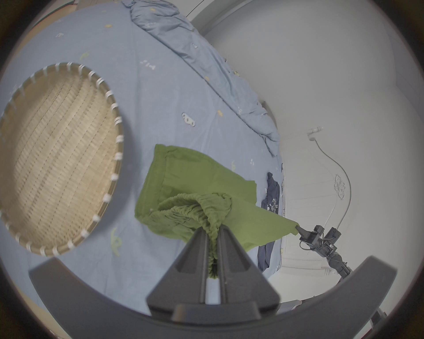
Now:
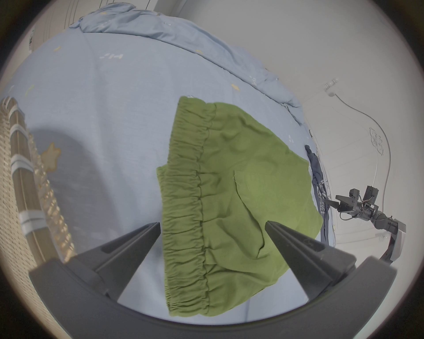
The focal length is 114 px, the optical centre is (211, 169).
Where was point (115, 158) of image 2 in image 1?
[137, 132]
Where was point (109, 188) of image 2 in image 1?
[130, 144]
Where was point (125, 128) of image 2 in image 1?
[145, 120]
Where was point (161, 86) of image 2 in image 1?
[170, 102]
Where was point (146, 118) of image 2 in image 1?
[157, 119]
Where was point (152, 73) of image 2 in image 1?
[168, 90]
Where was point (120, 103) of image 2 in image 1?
[146, 105]
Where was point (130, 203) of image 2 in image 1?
[137, 154]
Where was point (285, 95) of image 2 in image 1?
[265, 128]
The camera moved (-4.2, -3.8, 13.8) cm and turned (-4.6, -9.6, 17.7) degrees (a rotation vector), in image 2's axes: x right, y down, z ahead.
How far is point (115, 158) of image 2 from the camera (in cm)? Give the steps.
Same point in image 1: (137, 132)
Lens distortion: too large to triangulate
Depth ≈ 9.8 cm
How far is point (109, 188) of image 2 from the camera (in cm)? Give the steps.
Same point in image 1: (130, 144)
Lens distortion: too large to triangulate
Depth ≈ 8.7 cm
